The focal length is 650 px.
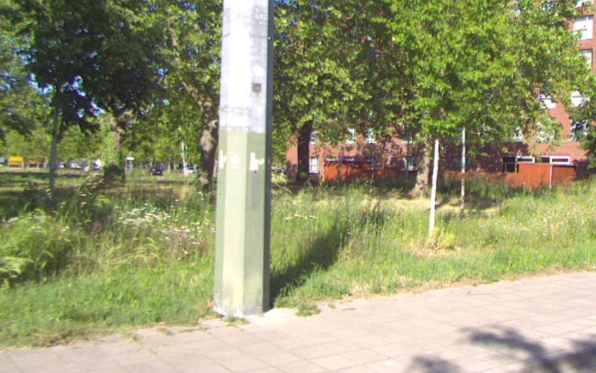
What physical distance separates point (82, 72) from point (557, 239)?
32.4 ft

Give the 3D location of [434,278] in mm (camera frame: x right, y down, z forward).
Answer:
(1749, 1135, 8141)

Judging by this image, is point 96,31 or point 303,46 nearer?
point 96,31

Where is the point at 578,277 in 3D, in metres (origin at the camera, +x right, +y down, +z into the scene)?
(3.93, 1.23, 8.70)

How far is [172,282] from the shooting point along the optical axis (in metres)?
7.47

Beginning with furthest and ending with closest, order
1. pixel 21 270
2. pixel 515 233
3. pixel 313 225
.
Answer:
pixel 515 233 > pixel 313 225 > pixel 21 270

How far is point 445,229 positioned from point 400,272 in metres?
3.19

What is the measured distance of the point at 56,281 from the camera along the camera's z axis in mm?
7142

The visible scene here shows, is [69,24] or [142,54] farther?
[142,54]

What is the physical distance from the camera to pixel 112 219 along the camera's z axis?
8746mm

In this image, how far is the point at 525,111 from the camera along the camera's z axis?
24.6 m

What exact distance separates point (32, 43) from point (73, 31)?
102cm

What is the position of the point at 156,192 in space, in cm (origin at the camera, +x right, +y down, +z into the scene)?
(-239, 9, 1146)

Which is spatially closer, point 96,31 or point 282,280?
point 282,280

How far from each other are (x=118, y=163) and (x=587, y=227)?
21.5 m

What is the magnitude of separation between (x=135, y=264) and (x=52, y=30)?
7381 mm

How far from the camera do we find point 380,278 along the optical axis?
7.77m

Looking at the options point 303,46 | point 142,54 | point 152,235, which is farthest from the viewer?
point 303,46

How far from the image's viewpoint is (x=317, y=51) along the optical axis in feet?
67.1

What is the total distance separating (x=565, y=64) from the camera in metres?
21.3

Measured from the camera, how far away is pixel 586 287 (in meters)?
7.93

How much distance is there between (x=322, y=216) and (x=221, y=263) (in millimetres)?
4334

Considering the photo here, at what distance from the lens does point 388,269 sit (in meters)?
8.44
